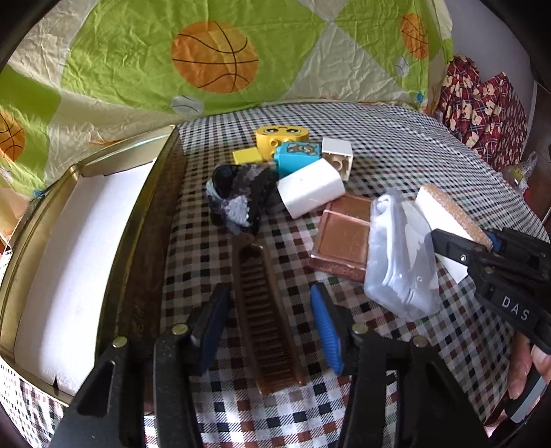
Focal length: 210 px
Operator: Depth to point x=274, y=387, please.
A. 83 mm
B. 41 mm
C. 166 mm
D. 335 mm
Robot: A. 83 mm
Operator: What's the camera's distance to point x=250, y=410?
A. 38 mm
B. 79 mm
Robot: B. 79 mm
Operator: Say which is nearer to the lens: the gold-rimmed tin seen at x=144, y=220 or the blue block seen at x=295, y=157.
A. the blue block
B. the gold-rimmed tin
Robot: B. the gold-rimmed tin
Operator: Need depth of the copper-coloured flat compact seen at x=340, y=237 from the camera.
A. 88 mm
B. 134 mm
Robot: B. 134 mm
